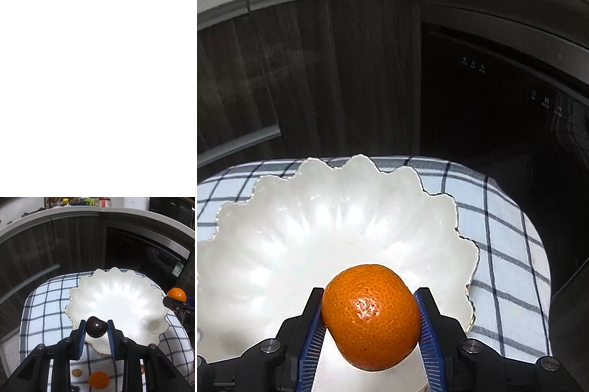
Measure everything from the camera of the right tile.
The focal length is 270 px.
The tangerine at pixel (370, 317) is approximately 3.5 cm in width.
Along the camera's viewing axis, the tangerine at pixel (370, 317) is 9.2 cm out.
